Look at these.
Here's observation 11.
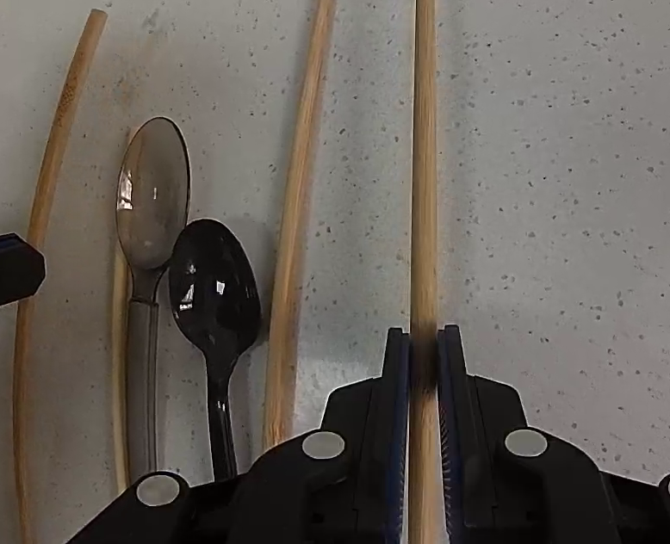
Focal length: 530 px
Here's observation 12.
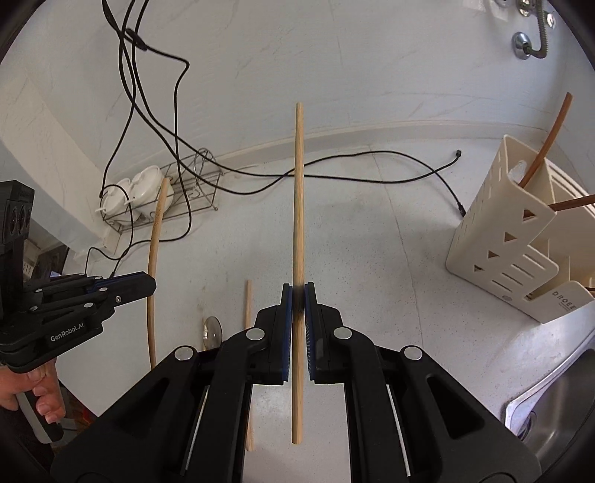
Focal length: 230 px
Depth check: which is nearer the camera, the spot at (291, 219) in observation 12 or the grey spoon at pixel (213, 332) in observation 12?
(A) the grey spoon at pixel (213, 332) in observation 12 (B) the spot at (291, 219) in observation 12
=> (A) the grey spoon at pixel (213, 332) in observation 12
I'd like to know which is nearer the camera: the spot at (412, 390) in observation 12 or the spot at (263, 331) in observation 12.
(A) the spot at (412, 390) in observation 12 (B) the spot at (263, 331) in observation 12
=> (A) the spot at (412, 390) in observation 12
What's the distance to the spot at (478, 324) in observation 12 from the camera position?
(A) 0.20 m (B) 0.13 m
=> (A) 0.20 m
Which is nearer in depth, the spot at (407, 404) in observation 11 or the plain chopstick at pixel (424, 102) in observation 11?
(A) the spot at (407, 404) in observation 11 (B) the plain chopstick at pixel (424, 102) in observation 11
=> (A) the spot at (407, 404) in observation 11
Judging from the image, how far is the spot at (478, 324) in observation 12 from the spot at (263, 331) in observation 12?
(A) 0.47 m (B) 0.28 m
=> (B) 0.28 m
